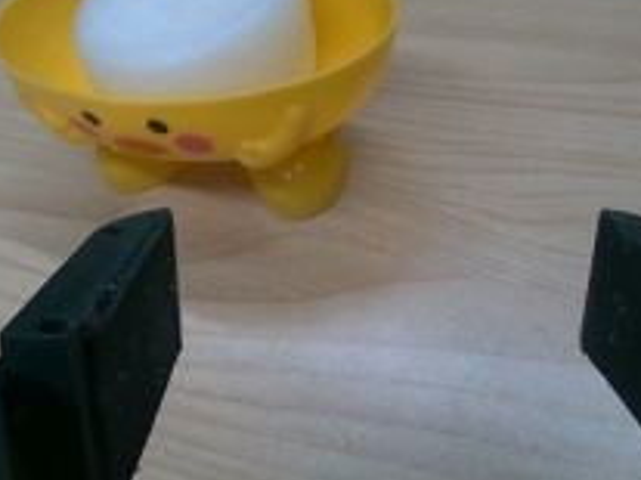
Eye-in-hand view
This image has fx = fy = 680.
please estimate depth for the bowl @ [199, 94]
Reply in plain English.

Somewhere near 17.1 centimetres.

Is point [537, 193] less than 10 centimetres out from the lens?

no

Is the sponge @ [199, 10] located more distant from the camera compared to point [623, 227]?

yes

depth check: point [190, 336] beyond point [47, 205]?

no

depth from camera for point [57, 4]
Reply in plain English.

Point [57, 4] sits about 21.8 centimetres away.

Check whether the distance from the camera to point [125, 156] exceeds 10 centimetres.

yes

